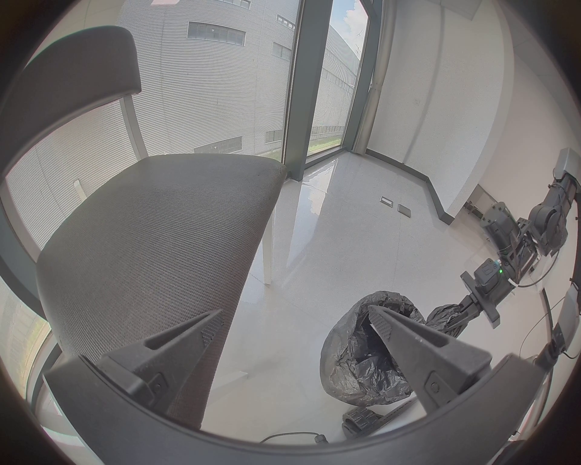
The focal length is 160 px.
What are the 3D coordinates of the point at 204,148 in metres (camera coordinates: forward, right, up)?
(0.585, -0.382, 0.374)

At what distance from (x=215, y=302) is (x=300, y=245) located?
2.087 ft

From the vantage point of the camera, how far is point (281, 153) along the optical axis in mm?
1073

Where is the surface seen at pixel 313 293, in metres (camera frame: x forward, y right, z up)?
(0.565, 0.087, -0.227)

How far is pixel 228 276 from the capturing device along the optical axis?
111 mm

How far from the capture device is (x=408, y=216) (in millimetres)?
1056

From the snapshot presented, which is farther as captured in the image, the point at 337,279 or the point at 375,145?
the point at 375,145

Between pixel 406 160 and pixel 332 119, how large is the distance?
1411mm

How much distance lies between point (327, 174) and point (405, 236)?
831 millimetres

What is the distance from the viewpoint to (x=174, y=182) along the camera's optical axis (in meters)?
0.179

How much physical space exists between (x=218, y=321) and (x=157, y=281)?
0.187 feet

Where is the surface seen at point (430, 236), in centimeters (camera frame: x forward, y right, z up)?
(91.9, 103.6, -2.4)

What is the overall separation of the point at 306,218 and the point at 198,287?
794 millimetres

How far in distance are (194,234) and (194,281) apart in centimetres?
4.5

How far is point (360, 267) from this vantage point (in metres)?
0.673

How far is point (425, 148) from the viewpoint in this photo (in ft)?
5.414

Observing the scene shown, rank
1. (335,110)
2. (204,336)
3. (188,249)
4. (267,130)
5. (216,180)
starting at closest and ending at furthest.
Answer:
1. (204,336)
2. (188,249)
3. (216,180)
4. (267,130)
5. (335,110)

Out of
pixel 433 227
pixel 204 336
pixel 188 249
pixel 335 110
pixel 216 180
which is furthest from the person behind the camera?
pixel 335 110

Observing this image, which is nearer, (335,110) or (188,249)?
(188,249)

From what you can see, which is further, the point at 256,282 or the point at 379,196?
the point at 379,196

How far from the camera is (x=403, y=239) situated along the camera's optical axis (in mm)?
849

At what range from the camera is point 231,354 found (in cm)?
38.2

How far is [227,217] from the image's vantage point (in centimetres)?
14.5
